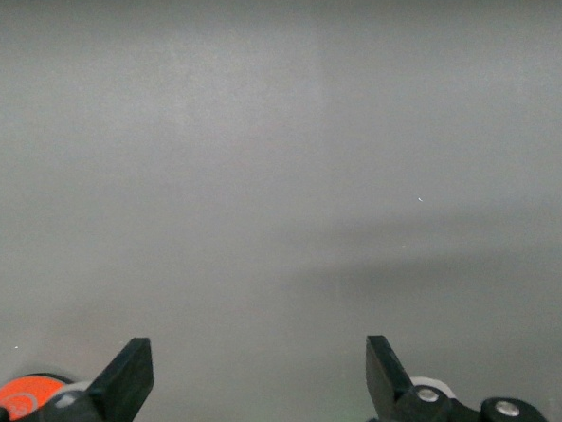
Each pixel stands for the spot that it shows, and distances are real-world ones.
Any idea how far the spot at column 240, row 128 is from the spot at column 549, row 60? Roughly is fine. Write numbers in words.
forty-six centimetres
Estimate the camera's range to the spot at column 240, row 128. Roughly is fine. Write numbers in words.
fifty-five centimetres
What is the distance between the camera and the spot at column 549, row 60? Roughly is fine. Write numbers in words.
fifty-three centimetres
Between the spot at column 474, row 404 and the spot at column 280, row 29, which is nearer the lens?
the spot at column 280, row 29
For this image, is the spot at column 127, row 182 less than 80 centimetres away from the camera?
yes
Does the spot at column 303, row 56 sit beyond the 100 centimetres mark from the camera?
no
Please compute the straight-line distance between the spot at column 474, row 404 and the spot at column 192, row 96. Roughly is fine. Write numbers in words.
seventy centimetres
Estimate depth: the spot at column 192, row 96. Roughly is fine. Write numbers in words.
fifty-five centimetres
